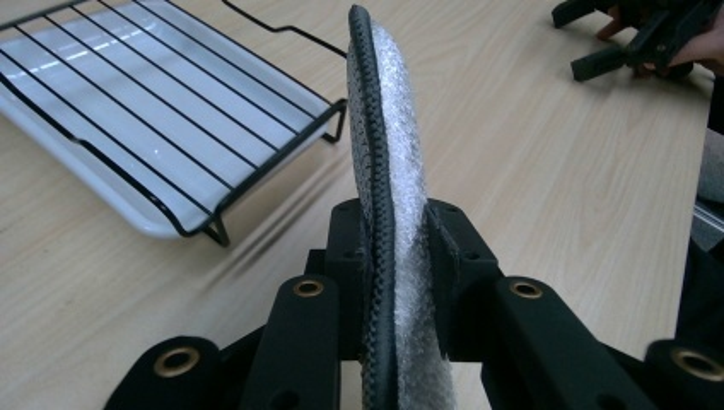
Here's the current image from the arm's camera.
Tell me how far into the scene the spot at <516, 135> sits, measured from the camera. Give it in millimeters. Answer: 310 millimetres
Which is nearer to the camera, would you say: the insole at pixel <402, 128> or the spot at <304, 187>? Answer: the insole at pixel <402, 128>
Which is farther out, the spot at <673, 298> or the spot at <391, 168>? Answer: the spot at <673, 298>
